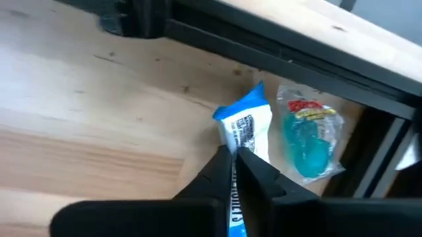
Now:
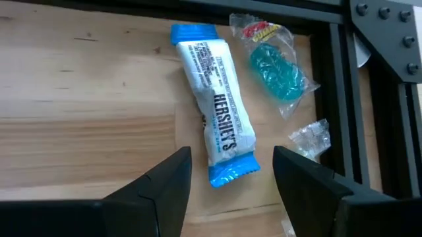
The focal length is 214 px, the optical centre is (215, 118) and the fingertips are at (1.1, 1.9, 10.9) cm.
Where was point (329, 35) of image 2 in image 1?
[387, 129]
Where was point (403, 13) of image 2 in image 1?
out of view
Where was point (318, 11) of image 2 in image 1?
[388, 99]
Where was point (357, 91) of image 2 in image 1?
[379, 190]
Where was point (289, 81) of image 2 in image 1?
[314, 158]
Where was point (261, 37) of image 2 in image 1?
[307, 115]
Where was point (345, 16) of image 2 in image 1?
[419, 113]
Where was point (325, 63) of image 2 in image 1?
[364, 151]
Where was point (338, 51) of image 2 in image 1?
[387, 146]
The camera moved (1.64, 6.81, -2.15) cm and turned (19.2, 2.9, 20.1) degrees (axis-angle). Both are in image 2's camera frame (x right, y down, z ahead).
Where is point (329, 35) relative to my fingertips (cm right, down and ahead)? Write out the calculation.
Match in image 1: (387, 129)
Lens distortion: small
With the camera's turn undone = (387, 129) rotated by (-19.2, -2.9, -20.1) degrees = (380, 142)
Parallax in y = 142 - 35 = 107 px
Pixels from centre = 142 - 118 = 24 px
Depth = (focal length * move down - pixels from centre * move ahead) / parallax = (214 * 6.81 - 24 * (-2.15)) / 107 = (1457.34 - (-51.6)) / 107 = 1508.94 / 107 = 14.1 cm
Right of the camera = (x - centre x) * depth / focal length = (329 - 215) * 14.1 / 214 = 7.5 cm
Down from the camera = (y - centre y) * depth / focal length = (35 - 118) * 14.1 / 214 = -5.5 cm
Offset = (right, down, depth) - fingertips = (7.5, -5.5, 14.1) - (1.1, 1.9, 10.9) = (6.4, -7.4, 3.2) cm
If I closed now, would that point be between the fingertips? no
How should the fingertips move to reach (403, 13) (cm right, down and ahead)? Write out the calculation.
Match in image 1: out of view, so can't triangulate
Depth by eye ≈ 15.1 cm
Right of the camera ≈ 13.4 cm
Down from the camera ≈ -7.5 cm
Offset = (right, down, depth) - fingertips = (13.4, -7.5, 15.1) - (1.1, 1.9, 10.9) = (12.3, -9.4, 4.2) cm
If I closed now, would that point be between the fingertips? no
